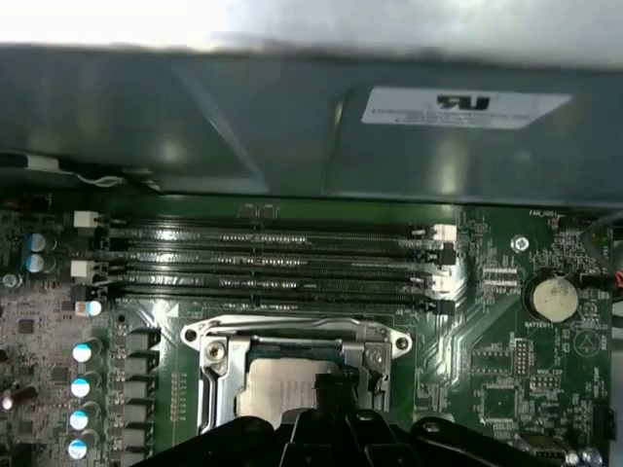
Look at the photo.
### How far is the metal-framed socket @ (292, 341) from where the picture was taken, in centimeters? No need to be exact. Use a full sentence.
The range from the camera to the metal-framed socket @ (292, 341) is 17 centimeters.

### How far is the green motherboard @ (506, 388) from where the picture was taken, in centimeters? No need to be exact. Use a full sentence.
The range from the camera to the green motherboard @ (506, 388) is 17 centimeters.

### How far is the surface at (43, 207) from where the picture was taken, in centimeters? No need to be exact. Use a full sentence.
The range from the camera to the surface at (43, 207) is 17 centimeters.

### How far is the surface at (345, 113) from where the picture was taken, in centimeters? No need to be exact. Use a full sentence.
The range from the camera to the surface at (345, 113) is 7 centimeters.

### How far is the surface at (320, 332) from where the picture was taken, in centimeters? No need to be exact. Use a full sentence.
The range from the camera to the surface at (320, 332) is 17 centimeters.

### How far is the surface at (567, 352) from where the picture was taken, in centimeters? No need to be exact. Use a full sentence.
The range from the camera to the surface at (567, 352) is 17 centimeters.

